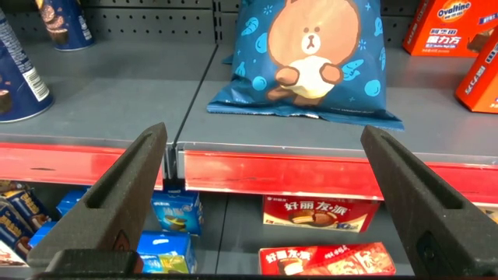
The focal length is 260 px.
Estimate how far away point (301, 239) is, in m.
0.598
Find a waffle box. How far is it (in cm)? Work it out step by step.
Location: (338, 214)
Opposite edges: (264, 210), (372, 216)
Apparent span = √((372 - 264)² + (216 - 210)²) = 108 px
Physical span ≈ 25.2 cm
Distance from the camera = focal length × physical span / apparent span = 260 × 25.2 / 108 = 60.7 cm
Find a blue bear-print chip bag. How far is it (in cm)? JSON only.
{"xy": [308, 66], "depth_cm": 25.2}
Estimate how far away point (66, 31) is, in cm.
42.2
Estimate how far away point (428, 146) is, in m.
0.251
